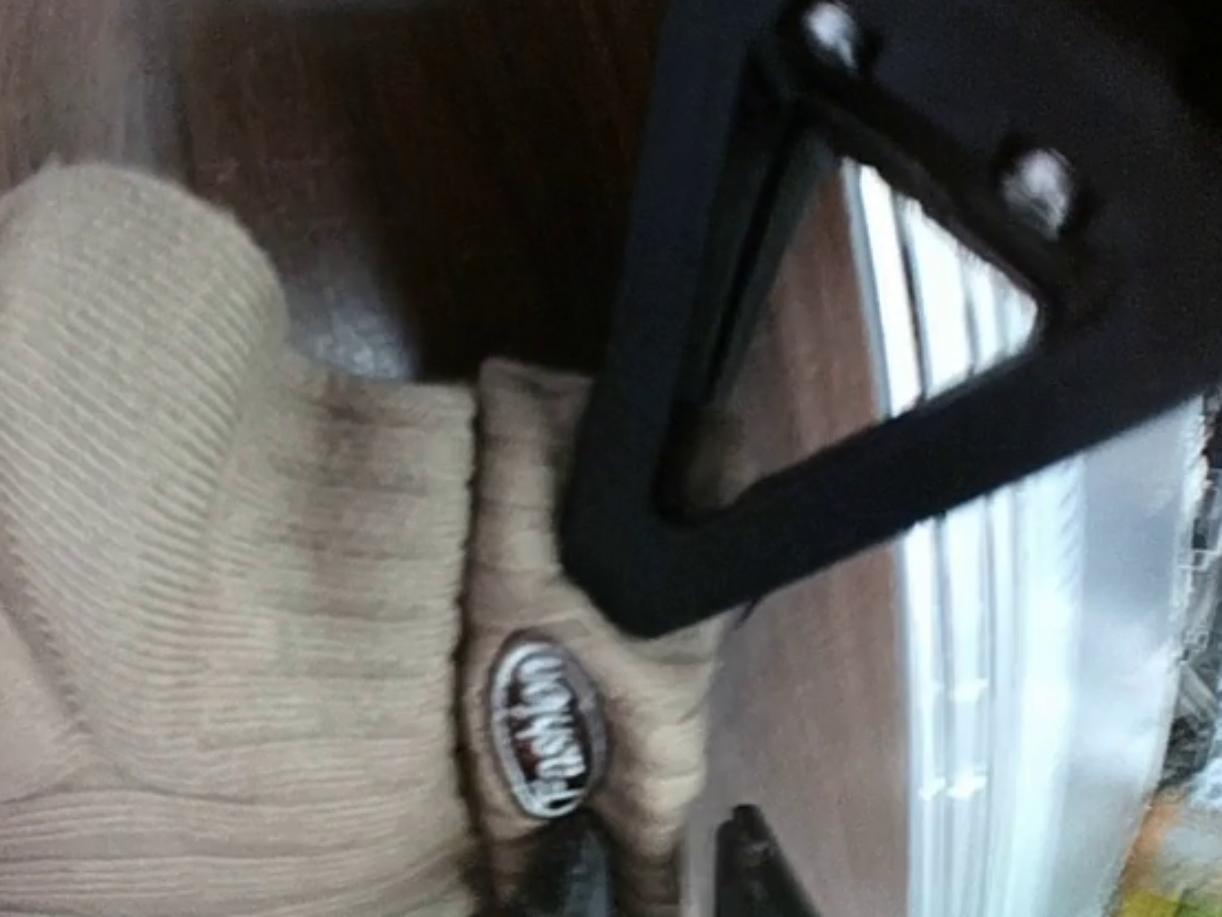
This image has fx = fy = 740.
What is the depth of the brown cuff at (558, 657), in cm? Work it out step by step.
Actual size ≈ 3.0 cm
Opposite edges: (466, 651), (713, 668)
Apparent size = √((713 − 466)² + (668 − 651)²) = 248 px
Depth = focal length × actual size / apparent size = 740 × 3.0 / 248 = 9.0 cm
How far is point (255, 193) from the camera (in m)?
0.066
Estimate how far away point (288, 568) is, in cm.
6.9
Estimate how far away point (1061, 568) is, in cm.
24.1
